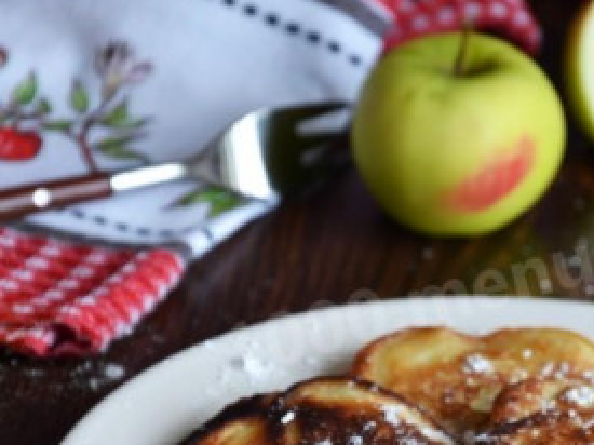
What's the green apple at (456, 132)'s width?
6.7 cm.
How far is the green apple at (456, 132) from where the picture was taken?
85.4 cm.
